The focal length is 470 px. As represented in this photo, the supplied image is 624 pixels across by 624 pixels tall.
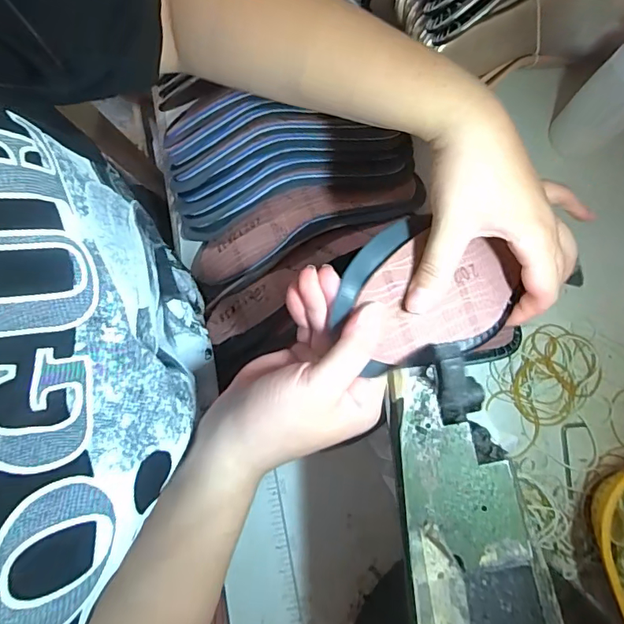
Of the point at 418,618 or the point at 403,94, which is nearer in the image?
the point at 403,94

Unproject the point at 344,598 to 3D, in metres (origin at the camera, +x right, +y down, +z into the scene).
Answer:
(0.032, 0.249, 0.463)

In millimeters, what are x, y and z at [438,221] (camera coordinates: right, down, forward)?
(76, -55, 267)

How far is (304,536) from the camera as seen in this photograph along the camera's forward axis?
47.3cm

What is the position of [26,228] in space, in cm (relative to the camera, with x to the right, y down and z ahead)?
(-12.3, -3.8, 20.9)

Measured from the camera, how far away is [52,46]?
9.22 inches

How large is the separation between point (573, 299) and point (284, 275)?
0.291 metres

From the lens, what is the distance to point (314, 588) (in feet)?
1.536

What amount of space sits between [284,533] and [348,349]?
0.272 m

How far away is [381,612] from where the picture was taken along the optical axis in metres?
0.444

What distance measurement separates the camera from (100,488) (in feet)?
0.768

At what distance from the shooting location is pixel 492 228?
0.872ft

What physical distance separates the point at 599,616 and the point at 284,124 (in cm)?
51.2

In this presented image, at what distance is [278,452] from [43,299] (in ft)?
0.483

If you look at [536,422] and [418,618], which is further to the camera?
[536,422]

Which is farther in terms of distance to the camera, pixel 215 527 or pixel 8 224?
pixel 215 527

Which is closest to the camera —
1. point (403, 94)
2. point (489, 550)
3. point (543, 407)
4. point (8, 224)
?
point (8, 224)

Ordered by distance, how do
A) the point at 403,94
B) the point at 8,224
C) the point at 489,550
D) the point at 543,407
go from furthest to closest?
1. the point at 543,407
2. the point at 489,550
3. the point at 403,94
4. the point at 8,224

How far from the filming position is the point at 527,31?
397 mm

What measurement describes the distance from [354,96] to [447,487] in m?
0.241

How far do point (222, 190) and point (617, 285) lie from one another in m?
0.412

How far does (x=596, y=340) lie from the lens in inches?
17.80

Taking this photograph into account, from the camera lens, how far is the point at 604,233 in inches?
17.84
